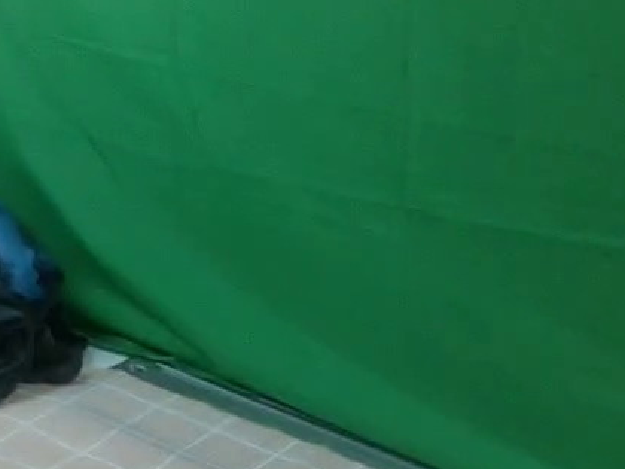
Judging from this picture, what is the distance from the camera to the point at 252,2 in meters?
0.727

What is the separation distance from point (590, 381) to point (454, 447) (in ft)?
0.284

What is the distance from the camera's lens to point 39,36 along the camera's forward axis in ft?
2.693

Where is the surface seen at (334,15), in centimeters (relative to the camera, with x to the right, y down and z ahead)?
(1.1, -11.2, 70.2)

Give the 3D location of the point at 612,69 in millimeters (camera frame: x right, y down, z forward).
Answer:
(134, -74, 633)

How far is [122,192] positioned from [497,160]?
0.248 m

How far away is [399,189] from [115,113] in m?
0.193

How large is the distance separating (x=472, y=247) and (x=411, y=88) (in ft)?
0.283

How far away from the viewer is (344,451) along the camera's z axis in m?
0.742

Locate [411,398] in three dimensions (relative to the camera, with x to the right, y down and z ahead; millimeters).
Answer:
(53, 89, 742)

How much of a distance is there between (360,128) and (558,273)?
0.125 m

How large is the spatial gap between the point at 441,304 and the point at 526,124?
0.109 m

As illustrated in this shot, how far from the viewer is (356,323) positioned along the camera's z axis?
748 millimetres

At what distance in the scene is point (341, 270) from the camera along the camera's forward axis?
2.436 feet

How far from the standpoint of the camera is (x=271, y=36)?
72.6 cm

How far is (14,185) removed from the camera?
33.86 inches

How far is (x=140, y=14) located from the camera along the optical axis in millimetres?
771

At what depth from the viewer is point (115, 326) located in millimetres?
844
